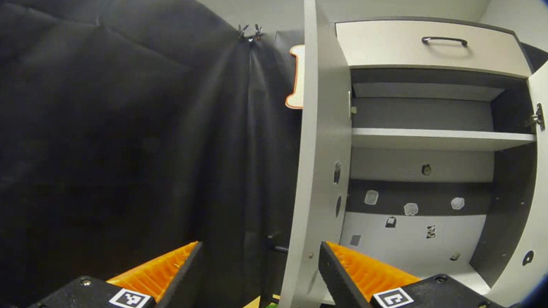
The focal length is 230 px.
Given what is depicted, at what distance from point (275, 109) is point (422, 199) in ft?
2.430

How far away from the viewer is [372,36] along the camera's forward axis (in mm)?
444

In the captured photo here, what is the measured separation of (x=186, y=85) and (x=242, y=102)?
371 mm

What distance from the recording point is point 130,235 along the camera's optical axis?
47.8 centimetres

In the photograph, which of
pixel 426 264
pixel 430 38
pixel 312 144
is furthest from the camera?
pixel 426 264

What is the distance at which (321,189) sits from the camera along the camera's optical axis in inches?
9.84

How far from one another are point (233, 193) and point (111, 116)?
0.641 meters

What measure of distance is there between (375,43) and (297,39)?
2.114 ft

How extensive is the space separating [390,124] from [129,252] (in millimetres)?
902

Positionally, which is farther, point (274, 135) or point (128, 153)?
point (274, 135)

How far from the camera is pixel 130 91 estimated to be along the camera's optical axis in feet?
1.554

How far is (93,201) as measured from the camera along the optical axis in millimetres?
387

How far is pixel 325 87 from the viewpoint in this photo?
25.2 cm

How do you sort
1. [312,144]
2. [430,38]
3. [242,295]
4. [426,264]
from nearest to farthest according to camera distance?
[312,144], [430,38], [426,264], [242,295]

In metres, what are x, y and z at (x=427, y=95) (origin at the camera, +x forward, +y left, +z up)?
(0.577, -0.497, 0.204)

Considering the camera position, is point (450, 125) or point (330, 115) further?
point (450, 125)

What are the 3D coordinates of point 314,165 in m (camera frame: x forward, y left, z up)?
(0.219, -0.040, -0.013)

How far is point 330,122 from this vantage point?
277mm

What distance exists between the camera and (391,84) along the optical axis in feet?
1.776

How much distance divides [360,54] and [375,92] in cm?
22.3

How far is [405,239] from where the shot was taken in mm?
634

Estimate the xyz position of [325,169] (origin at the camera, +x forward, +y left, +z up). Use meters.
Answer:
(0.265, -0.063, -0.021)

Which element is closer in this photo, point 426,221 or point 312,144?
point 312,144
